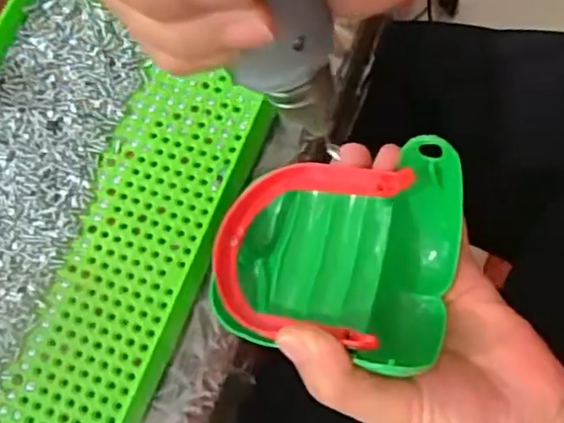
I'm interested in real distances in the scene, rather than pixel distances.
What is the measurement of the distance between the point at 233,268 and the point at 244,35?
138mm

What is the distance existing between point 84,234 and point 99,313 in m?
0.040

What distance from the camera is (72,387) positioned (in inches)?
12.12

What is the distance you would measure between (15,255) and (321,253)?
14.9 cm

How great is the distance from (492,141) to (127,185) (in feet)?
0.972

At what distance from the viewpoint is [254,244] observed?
30.2cm

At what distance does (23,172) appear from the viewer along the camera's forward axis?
332mm

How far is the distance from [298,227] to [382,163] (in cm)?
4.9

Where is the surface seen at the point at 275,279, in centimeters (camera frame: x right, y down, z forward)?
(-0.3, 2.9, 28.6)

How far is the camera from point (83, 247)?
1.071 ft

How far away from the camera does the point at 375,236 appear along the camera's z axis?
0.917 feet

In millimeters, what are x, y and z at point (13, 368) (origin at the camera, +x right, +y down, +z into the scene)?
(-124, 72, 310)

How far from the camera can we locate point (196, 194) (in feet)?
1.082

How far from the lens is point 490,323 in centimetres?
27.5

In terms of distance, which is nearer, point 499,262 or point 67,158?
point 67,158

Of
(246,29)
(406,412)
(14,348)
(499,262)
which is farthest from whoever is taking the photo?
(499,262)

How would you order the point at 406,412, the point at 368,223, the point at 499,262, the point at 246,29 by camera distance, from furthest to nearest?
the point at 499,262, the point at 368,223, the point at 406,412, the point at 246,29

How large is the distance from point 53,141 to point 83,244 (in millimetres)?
55

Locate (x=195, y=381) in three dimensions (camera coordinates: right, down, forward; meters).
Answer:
(-0.042, 0.082, 0.319)

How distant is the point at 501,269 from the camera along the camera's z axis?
1.764 feet

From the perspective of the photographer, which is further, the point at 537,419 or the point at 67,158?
the point at 67,158

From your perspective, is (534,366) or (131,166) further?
(131,166)

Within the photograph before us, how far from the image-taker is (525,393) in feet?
0.858
